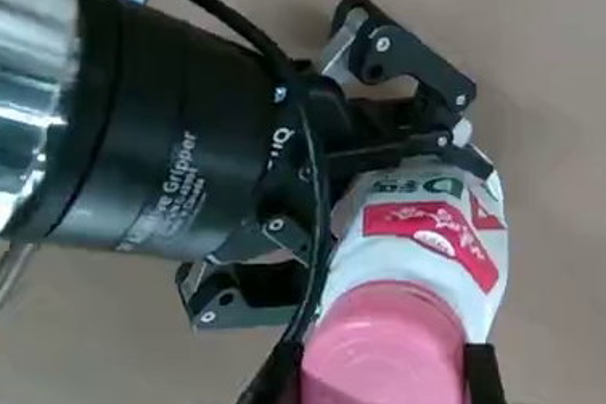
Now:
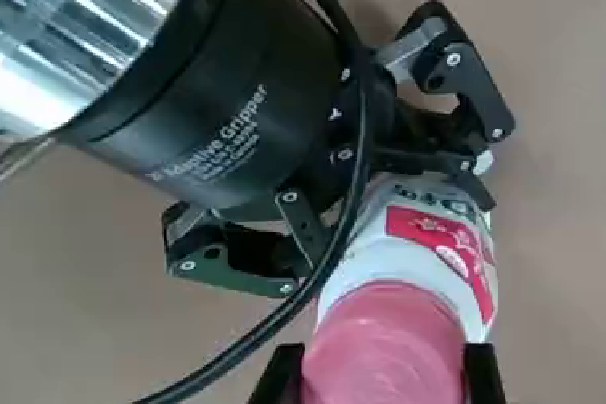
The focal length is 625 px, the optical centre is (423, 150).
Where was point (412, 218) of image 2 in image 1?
[389, 211]
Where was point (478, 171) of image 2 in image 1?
[459, 142]
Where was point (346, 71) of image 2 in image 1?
[280, 90]
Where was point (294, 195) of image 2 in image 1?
[280, 222]
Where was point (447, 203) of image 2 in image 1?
[430, 184]
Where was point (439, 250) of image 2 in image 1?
[418, 236]
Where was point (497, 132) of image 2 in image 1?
[461, 99]
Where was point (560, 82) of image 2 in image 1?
[525, 29]
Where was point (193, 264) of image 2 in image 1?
[213, 314]
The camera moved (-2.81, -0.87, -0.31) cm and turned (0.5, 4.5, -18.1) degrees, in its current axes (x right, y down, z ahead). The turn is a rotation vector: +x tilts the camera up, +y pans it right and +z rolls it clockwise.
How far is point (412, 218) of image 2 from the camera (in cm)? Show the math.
Match in image 1: (389, 211)
Lens distortion: small
Without the rotation = (389, 211) rotated by (-0.5, -4.5, 18.1) degrees = (322, 196)
Parallax in x = 322 − 412 = -90 px
Pixels from centre = 322 − 423 = -101 px
Depth = (focal length × move right − pixels from centre × move ahead) / parallax = (625 × (-2.81) − (-101) × (-0.31)) / (-90) = (-1756.25 − 31.31) / (-90) = -1787.56 / (-90) = 19.9 cm
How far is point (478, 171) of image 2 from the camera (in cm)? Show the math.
Match in image 1: (459, 142)
Lens distortion: small
Without the rotation = (459, 142) rotated by (-0.5, -4.5, 18.1) degrees = (411, 151)
Parallax in x = 411 − 478 = -67 px
Pixels from centre = 411 − 423 = -12 px
Depth = (focal length × move right − pixels from centre × move ahead) / parallax = (625 × (-2.81) − (-12) × (-0.31)) / (-67) = (-1756.25 − 3.72) / (-67) = -1759.97 / (-67) = 26.3 cm
